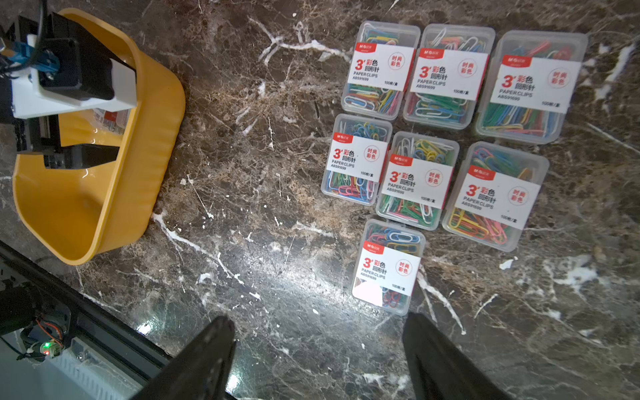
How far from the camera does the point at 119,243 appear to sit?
0.27m

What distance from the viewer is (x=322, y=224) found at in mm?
234

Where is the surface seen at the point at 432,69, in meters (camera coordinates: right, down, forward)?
(0.090, -0.095, 0.177)

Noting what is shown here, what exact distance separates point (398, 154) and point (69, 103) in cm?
25.9

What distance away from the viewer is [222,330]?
8.7 centimetres

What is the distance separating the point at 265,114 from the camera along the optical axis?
24.8cm

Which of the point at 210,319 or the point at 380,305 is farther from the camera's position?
the point at 210,319

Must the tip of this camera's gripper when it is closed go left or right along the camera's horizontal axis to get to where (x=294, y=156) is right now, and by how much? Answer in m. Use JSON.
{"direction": "left", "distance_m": 0.027}

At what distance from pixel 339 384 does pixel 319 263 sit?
0.399 feet

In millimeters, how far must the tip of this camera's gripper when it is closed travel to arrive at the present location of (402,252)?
118

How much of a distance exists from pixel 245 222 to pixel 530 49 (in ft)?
0.94

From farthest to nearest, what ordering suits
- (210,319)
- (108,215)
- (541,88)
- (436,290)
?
(210,319) > (108,215) > (436,290) > (541,88)

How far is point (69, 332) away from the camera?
0.35 meters

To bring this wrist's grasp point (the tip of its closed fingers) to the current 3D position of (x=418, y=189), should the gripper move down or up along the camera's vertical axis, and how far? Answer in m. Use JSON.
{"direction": "up", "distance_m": 0.058}

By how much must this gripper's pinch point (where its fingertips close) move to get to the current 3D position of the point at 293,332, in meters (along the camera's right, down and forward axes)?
(-0.029, 0.089, 0.154)

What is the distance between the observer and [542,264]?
0.18 meters

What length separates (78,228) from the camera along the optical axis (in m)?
0.29

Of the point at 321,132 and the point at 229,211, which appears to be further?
the point at 229,211

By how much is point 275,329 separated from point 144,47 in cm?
37.3

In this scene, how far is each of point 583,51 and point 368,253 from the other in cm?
20.1

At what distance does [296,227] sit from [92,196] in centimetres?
31.9

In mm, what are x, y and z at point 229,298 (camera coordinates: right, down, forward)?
(-109, 113, 272)

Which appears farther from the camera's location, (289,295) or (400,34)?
(289,295)

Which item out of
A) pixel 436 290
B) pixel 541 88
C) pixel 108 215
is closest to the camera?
pixel 541 88

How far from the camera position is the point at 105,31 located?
0.23m

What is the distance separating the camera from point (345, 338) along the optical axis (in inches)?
9.15

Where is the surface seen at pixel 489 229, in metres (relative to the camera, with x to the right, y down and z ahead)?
(0.131, 0.022, 0.171)
